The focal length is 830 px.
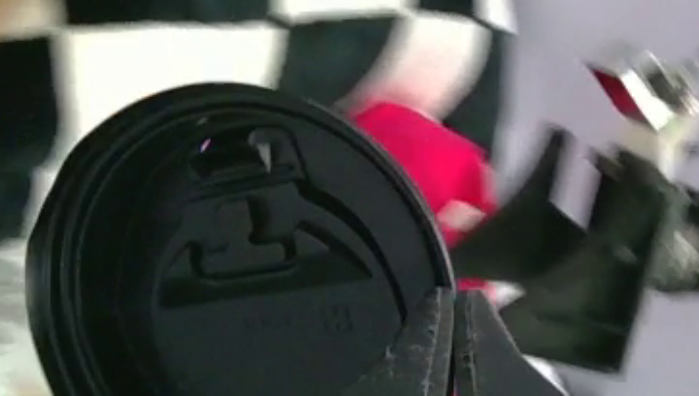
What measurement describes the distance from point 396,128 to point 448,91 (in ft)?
0.30

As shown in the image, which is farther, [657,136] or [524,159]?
[524,159]

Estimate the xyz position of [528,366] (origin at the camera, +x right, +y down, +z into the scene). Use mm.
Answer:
(22, 21, 100)

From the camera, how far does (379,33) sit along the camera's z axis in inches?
24.96

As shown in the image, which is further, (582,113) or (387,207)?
(582,113)

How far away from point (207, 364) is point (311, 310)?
0.03 metres

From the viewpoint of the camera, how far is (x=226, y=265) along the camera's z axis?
0.18 metres

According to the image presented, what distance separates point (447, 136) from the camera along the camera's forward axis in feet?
2.50

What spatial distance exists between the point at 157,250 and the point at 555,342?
278 millimetres

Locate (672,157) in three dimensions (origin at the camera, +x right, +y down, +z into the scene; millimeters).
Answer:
(176, -22, 431)

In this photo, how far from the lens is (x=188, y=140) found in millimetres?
170

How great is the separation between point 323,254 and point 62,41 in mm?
310

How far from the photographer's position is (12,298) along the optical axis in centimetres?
49.7

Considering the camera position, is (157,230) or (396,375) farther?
(157,230)

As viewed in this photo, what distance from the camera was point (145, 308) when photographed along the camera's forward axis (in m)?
0.18

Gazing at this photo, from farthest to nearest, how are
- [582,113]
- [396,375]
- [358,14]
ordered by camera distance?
[582,113] > [358,14] > [396,375]

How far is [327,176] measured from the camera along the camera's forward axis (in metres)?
0.17

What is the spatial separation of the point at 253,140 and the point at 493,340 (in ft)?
0.25

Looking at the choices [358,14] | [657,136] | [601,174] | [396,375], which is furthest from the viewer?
[358,14]

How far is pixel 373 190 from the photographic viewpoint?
0.17 m

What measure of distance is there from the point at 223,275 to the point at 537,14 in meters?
0.84

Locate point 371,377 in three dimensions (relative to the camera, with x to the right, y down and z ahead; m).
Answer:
(0.003, 0.021, 0.099)

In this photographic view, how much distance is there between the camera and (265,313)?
17.5cm
